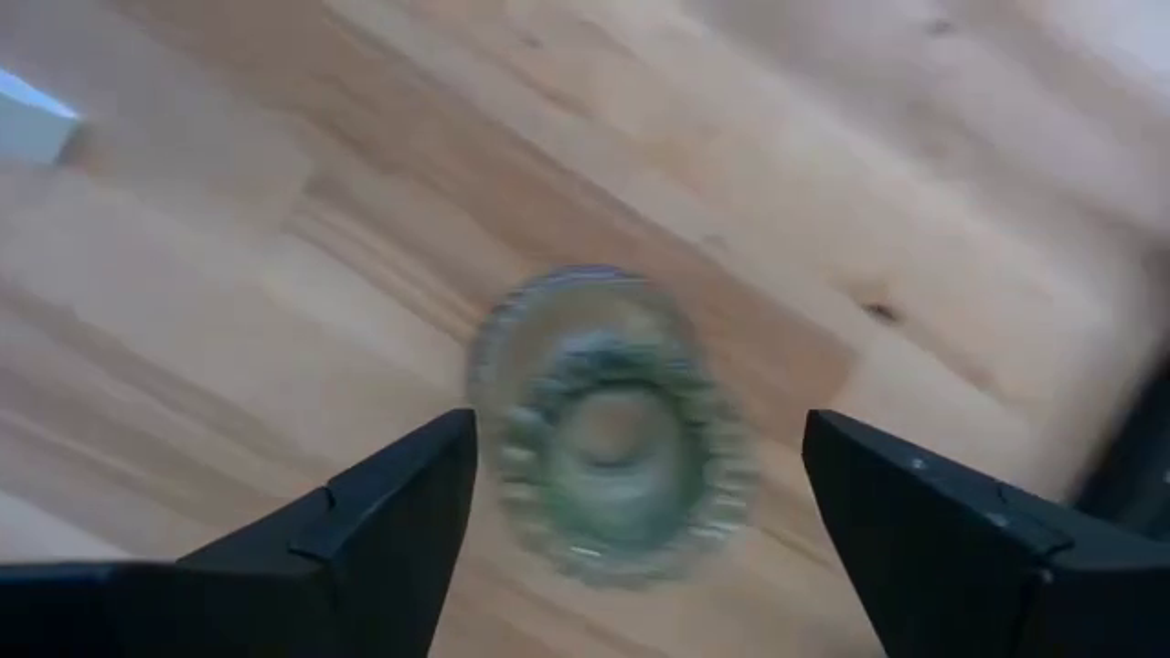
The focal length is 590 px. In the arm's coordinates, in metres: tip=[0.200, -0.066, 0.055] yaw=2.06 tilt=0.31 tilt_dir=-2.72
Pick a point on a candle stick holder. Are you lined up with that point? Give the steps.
Candle stick holder: pixel (613, 424)
Going straight down, the gripper lands at: (624, 379)
Gap right in the picture ≈ -0.003 m
Gap up in the picture ≈ -0.014 m
Picture right, in the arm's axes = (cos(yaw), sin(yaw)) = (cos(2.06), sin(2.06)) = (-0.470, 0.883)
Picture up, in the arm's axes = (-sin(yaw), cos(yaw)) = (-0.883, -0.470)
Move = gap right × picture right + gap up × picture up = -0.003 × (-0.470, 0.883) + (-0.014) × (-0.883, -0.470) = (0.014, 0.004) m
Target = tip + move = (0.200, -0.066) + (0.014, 0.004) = (0.214, -0.062) m
Length of the move = √(0.014² + 0.004²) = 0.015 m
Lined up (within 0.02 m)? 0.015 < 0.02, so yes
